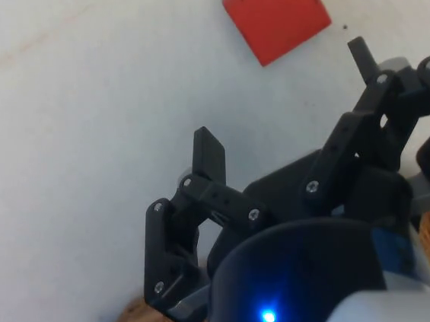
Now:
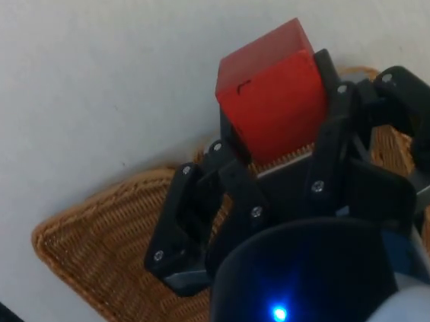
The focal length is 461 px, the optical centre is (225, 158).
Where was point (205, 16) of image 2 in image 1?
[246, 128]
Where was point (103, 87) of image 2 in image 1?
[140, 200]
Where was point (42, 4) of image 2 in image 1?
[71, 129]
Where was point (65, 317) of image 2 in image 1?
out of view
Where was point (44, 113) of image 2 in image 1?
[79, 227]
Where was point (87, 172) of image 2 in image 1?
[127, 277]
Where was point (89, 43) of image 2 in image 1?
[123, 161]
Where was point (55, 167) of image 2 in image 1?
[93, 275]
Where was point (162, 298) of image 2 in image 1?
out of view
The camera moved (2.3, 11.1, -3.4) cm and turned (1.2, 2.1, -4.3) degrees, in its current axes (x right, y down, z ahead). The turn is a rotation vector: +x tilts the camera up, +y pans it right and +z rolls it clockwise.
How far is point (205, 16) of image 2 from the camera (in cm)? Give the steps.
In image 1: (246, 128)
Lens distortion: small
With the camera's turn undone = (246, 128) rotated by (-1.2, -2.1, 4.3) degrees = (231, 139)
Parallax in y = 139 - 16 = 123 px
Pixels from centre = 139 - 158 = -19 px
Depth = (focal length * move down - pixels from centre * move ahead) / parallax = (461 * 11.1 - (-19) * (-3.4)) / 123 = (5117.1 - 64.6) / 123 = 5052.5 / 123 = 41.1 cm
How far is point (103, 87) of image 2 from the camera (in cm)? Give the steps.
In image 1: (140, 200)
Lens distortion: small
With the camera's turn undone = (140, 200) rotated by (-1.2, -2.1, 4.3) degrees = (119, 203)
Parallax in y = 203 - 87 = 116 px
Pixels from centre = 203 - 158 = 45 px
Depth = (focal length * move down - pixels from centre * move ahead) / parallax = (461 * 11.1 - 45 * (-3.4)) / 116 = (5117.1 - (-153)) / 116 = 5270.1 / 116 = 45.4 cm
